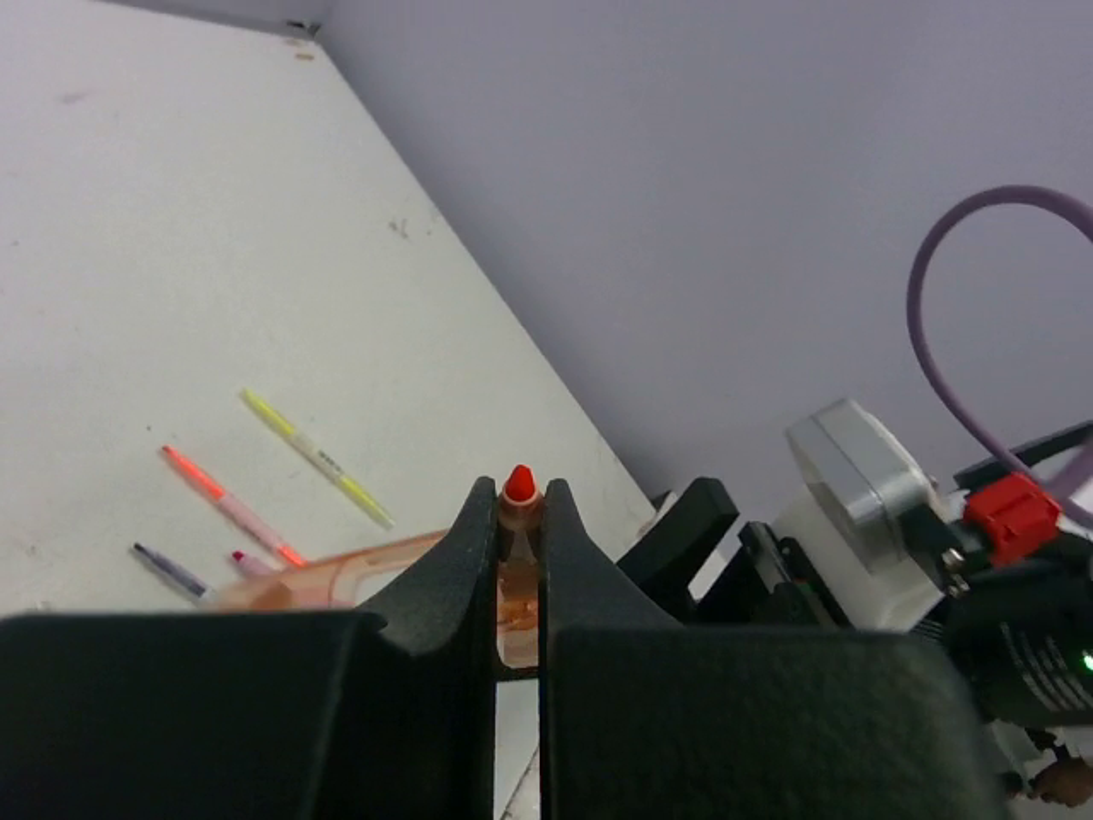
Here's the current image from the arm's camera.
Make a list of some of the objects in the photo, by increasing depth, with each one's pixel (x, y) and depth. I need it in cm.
- orange highlighter: [521, 506]; 13.6 cm
- dark gray pen: [166, 568]; 36.8 cm
- pink pen: [246, 564]; 40.2 cm
- orange highlighter: [246, 520]; 41.6 cm
- yellow highlighter: [275, 421]; 46.8 cm

